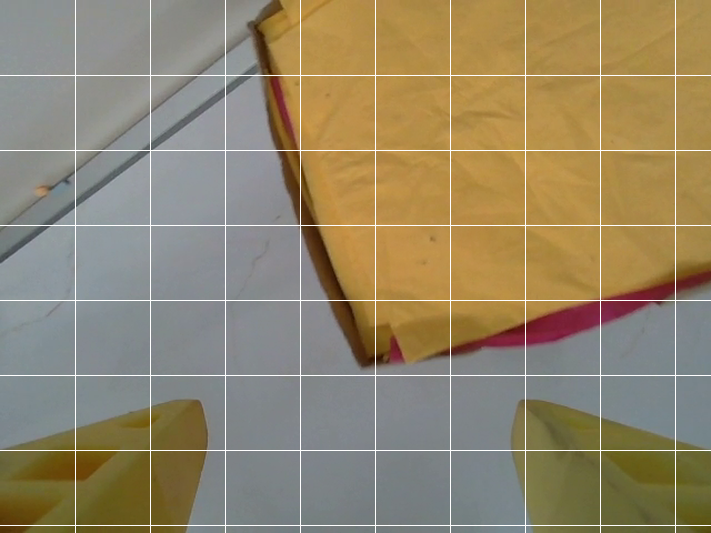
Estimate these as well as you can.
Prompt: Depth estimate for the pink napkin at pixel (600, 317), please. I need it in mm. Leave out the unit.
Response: 204

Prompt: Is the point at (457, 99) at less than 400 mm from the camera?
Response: yes

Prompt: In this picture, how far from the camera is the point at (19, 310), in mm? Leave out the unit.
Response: 397

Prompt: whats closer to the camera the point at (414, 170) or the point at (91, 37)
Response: point at (414, 170)

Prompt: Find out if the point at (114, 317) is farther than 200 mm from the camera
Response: yes

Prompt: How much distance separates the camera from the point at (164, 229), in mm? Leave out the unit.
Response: 337

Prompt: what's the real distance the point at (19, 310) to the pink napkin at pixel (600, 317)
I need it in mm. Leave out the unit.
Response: 466

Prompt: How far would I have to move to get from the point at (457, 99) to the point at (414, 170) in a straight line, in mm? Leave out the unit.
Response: 40

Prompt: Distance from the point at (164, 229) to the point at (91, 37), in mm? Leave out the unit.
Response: 134

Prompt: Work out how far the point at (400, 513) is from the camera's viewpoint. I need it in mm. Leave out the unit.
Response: 284

